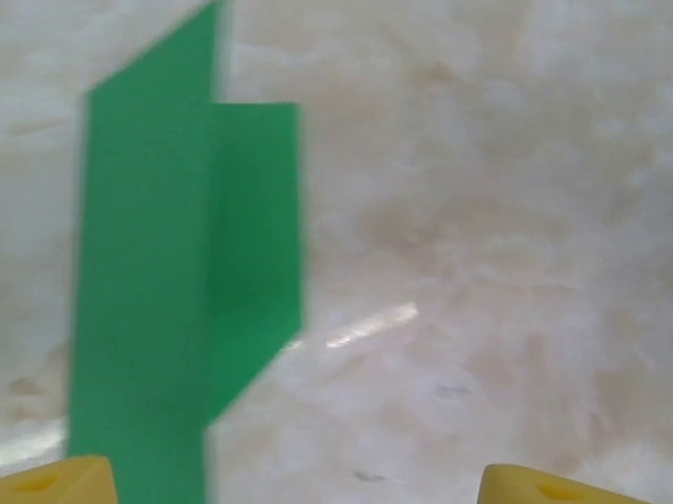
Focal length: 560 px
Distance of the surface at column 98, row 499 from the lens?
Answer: 82 mm
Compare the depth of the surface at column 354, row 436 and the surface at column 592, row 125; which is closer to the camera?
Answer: the surface at column 354, row 436
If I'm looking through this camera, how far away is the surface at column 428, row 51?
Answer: 282 mm
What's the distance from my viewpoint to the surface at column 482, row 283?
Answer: 264 mm
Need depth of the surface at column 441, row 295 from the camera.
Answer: 258 mm
